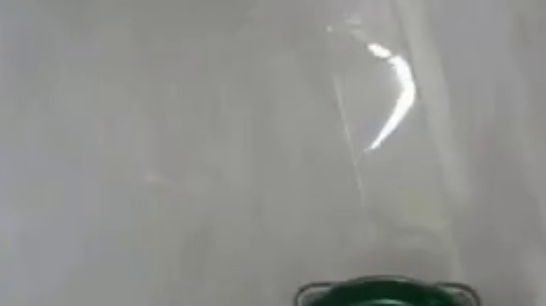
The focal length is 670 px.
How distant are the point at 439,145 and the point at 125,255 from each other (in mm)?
117

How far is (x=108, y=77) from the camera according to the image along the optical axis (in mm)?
256

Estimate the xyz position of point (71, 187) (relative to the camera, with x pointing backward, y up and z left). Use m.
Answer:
(-0.250, -0.013, 0.074)

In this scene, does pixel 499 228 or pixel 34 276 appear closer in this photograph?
pixel 499 228

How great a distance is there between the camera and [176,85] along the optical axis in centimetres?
25.0

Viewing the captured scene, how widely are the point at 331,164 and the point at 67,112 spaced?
101 mm

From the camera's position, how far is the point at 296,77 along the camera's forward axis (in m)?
0.243

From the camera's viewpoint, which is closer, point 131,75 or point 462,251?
point 462,251

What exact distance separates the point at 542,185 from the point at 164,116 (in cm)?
13.4

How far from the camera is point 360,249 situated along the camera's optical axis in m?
0.226

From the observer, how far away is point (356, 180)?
0.231 meters

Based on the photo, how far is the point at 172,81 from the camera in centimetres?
25.1

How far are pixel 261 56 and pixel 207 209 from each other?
2.29 inches

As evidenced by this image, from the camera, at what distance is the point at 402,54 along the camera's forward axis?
0.778 feet

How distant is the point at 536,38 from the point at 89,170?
165 millimetres

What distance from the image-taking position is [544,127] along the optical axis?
8.79 inches

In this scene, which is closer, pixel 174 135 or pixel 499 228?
pixel 499 228

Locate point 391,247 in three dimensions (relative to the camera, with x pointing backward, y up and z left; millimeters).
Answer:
(-224, -32, -40)

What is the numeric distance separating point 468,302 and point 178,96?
0.412ft

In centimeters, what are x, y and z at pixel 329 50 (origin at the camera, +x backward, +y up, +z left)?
(-24.2, 3.6, -2.0)

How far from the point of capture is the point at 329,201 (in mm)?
231
